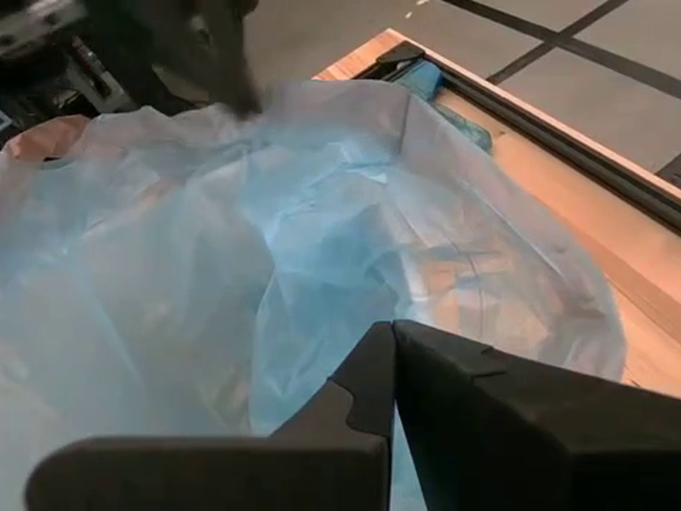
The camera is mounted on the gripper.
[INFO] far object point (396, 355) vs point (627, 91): point (627, 91)
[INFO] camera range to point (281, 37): 284 centimeters
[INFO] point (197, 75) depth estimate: 18 centimeters
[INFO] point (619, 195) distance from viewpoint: 46 centimeters
